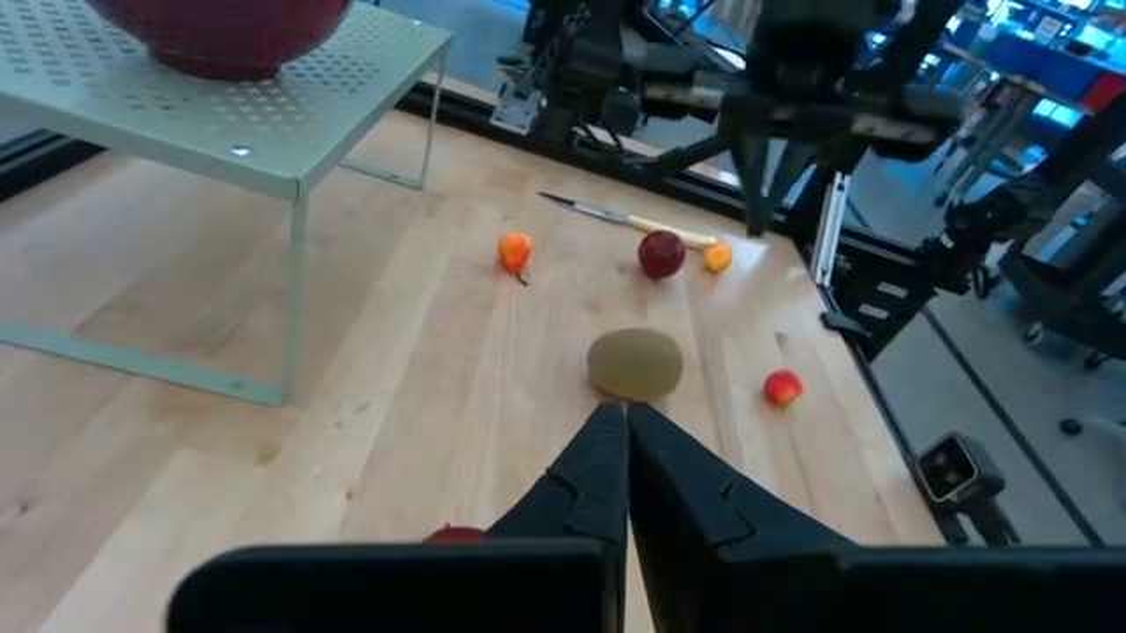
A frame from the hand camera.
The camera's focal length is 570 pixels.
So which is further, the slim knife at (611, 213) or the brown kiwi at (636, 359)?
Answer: The slim knife
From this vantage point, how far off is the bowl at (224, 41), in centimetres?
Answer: ~26.8 centimetres
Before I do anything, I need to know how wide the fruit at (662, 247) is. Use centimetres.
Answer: ~4.7 centimetres
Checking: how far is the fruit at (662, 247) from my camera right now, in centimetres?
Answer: ~57.4 centimetres
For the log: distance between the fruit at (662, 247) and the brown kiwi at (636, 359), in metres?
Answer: ~0.188 metres
